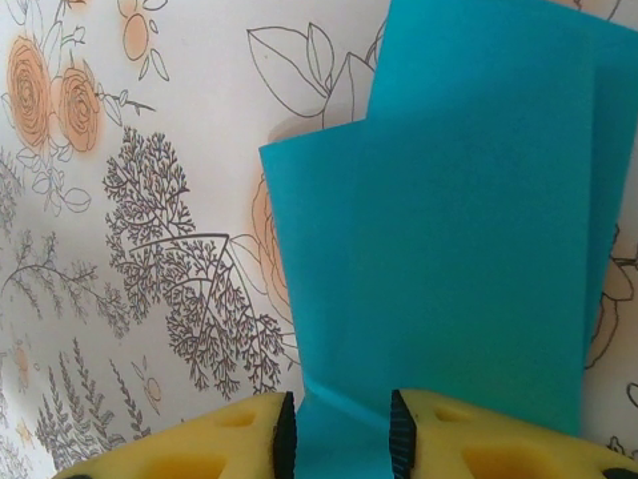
[INFO] more distant of point [225, 49] / point [277, 430]: Point [225, 49].
[INFO] estimated depth of point [554, 292]: 7 centimetres.
[INFO] point [568, 99] z distance from camera: 7 centimetres.
[INFO] point [505, 402] depth: 8 centimetres.
